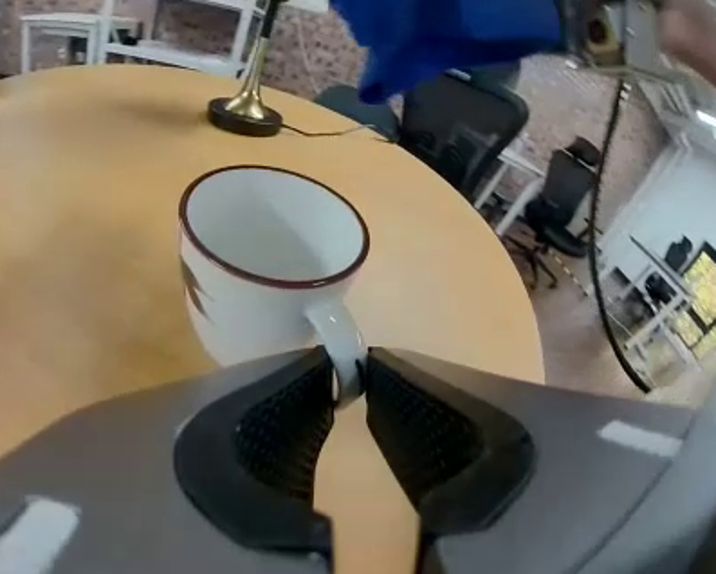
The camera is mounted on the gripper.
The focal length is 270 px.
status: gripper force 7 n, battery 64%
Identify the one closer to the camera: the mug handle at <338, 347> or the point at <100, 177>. mug handle at <338, 347>
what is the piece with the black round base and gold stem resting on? it's resting on the wooden table.
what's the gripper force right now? the gripper force is 7 n.
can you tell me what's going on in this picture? a gripper with black fingers is holding a white mug with a dark rim by its handle at a round wooden table, with office chairs and desks in the background.
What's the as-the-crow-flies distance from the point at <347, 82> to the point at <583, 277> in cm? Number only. 318.1
